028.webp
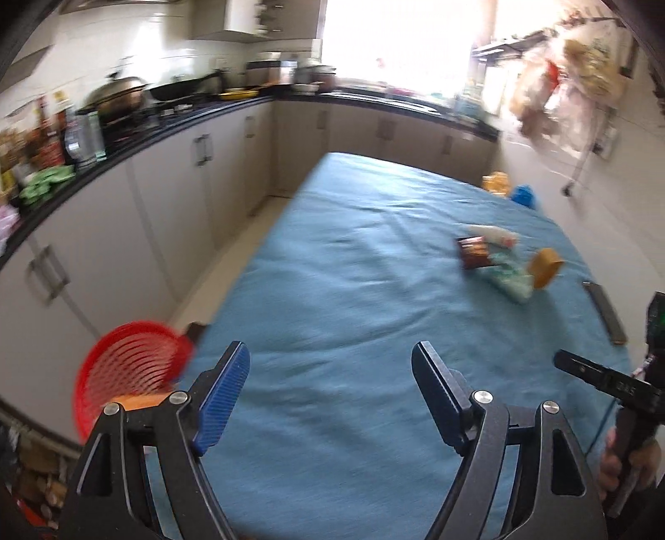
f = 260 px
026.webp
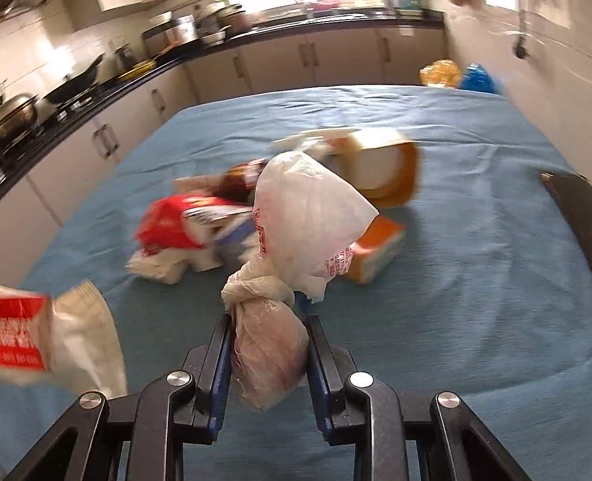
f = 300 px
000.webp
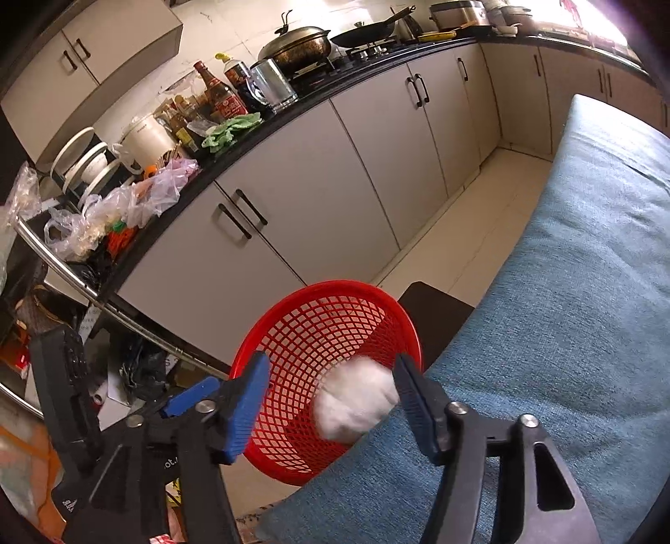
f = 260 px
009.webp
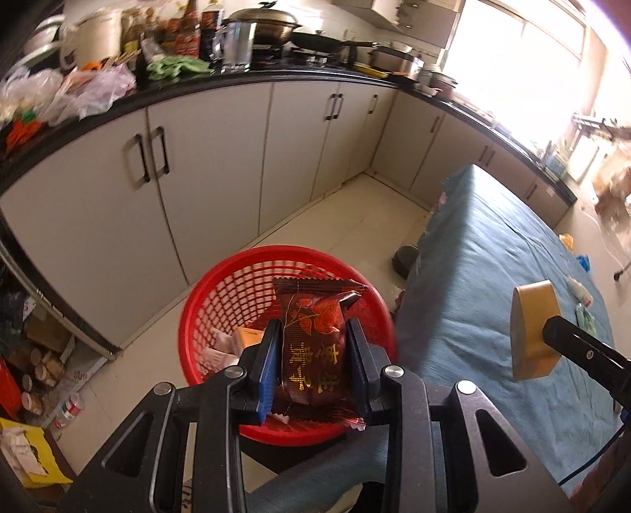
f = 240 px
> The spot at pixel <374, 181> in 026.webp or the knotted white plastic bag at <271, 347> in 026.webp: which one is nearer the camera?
The knotted white plastic bag at <271, 347> in 026.webp.
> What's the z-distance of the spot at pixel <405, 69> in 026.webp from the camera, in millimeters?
Approximately 1195 millimetres.
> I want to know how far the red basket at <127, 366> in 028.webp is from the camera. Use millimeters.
Approximately 274 millimetres.
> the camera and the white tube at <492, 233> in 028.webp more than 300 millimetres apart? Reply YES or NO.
YES.
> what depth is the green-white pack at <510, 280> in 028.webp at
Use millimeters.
Approximately 296 millimetres.
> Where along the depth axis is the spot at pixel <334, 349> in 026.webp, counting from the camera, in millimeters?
Approximately 96 millimetres.
